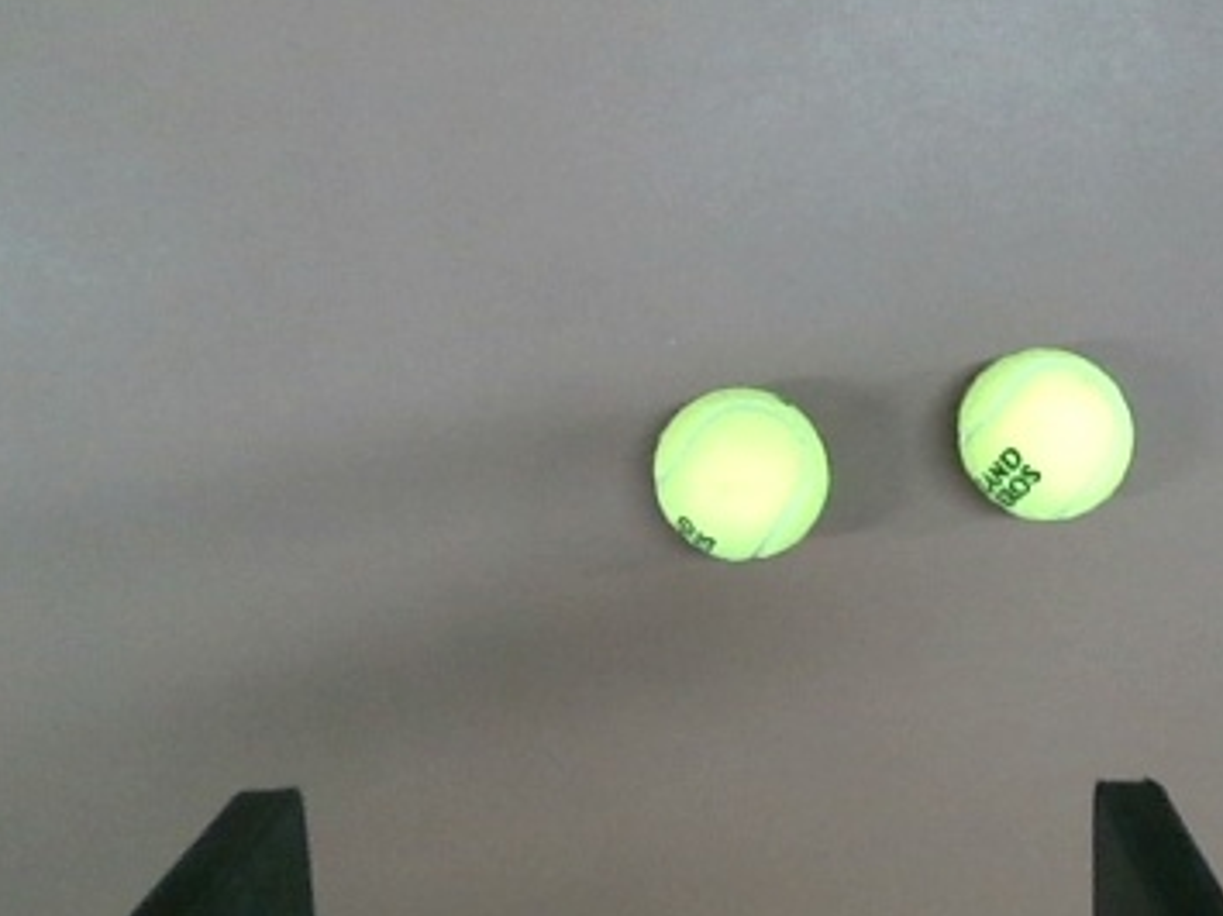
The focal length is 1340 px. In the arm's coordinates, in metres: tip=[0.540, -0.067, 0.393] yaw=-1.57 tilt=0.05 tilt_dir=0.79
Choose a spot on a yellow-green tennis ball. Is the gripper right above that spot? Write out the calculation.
Yellow-green tennis ball: at (738, 463)
Going straight down, the gripper lands at: (787, 402)
Gap right in the picture ≈ -0.017 m
Gap up in the picture ≈ -0.020 m
Picture right, in the arm's axes = (cos(yaw), sin(yaw)) = (cos(-1.57), sin(-1.57)) = (0.001, -1.000)
Picture up, in the arm's axes = (-sin(yaw), cos(yaw)) = (1.000, 0.001)
Move = gap right · picture right + gap up · picture up = -0.017 · (0.001, -1.000) + (-0.020) · (1.000, 0.001) = (-0.020, 0.017) m
Goal = tip + move = (0.540, -0.067) + (-0.020, 0.017) = (0.520, -0.050) m
Distance to move = √((-0.020)² + 0.017²) = 0.026 m
Lined up (within 0.02 m)? 0.026 ≥ 0.02, so no
